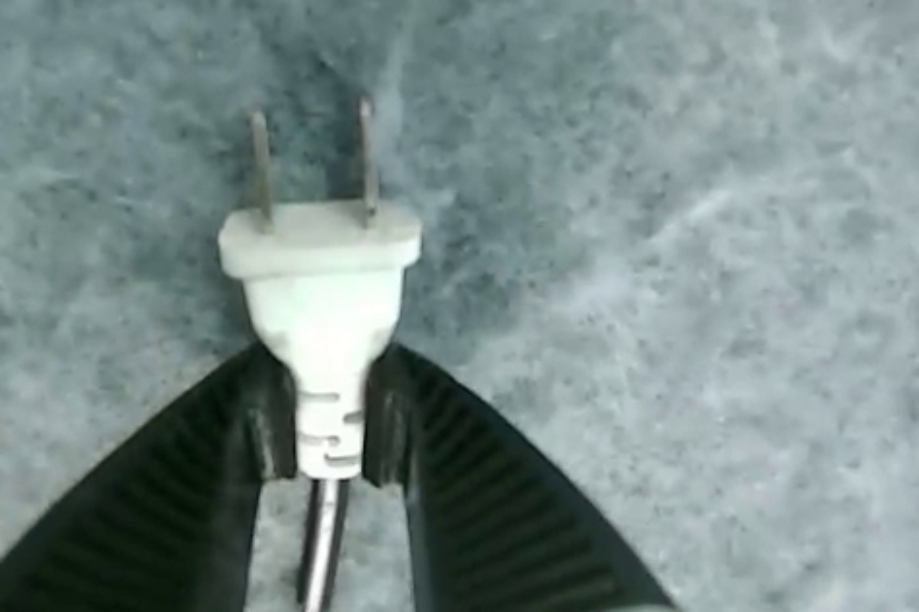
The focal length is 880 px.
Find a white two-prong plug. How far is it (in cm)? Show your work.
Pixel: (319, 267)
Endpoints: (222, 259), (399, 306)
Span in pixels = √((399 − 222)² + (306 − 259)²) = 183 px
Actual span ≈ 2.5 cm
Depth = focal length × actual span / span in pixels = 880 × 2.5 / 183 = 12.0 cm
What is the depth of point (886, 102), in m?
0.136
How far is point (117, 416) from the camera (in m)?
0.142
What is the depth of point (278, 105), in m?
0.129
